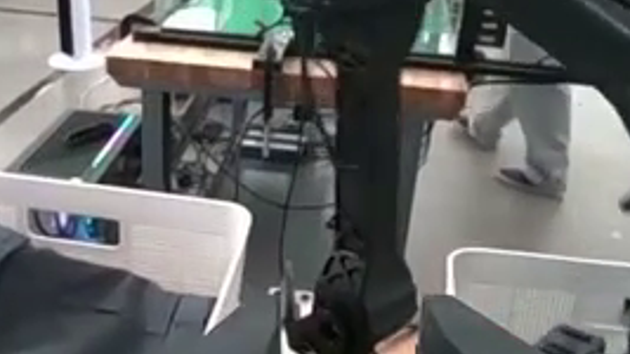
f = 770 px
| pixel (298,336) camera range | 0.65 metres |
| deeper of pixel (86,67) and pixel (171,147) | Pixel (86,67) |
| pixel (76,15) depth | 3.78 metres |
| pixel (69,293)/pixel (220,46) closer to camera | Pixel (69,293) |
